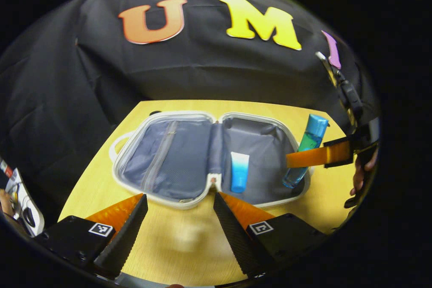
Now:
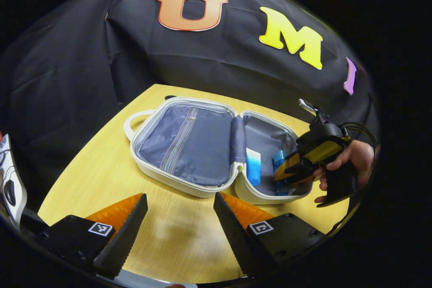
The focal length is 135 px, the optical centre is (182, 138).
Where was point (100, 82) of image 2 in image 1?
[90, 108]
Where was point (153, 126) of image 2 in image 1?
[134, 147]
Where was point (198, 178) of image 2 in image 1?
[174, 192]
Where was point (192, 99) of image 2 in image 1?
[171, 113]
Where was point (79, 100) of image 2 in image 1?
[74, 128]
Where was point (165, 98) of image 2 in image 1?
[149, 115]
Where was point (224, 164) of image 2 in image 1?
[201, 175]
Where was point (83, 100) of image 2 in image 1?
[78, 127]
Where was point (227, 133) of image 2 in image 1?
[206, 142]
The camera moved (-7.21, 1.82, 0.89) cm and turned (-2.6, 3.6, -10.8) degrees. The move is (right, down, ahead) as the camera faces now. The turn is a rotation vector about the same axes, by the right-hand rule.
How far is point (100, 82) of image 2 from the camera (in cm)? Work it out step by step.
Match in image 1: (90, 108)
Lens distortion: too large to triangulate
Depth by eye ≈ 50.9 cm
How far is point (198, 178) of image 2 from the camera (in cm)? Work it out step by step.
Match in image 1: (174, 192)
Lens distortion: too large to triangulate
Depth by eye ≈ 21.0 cm
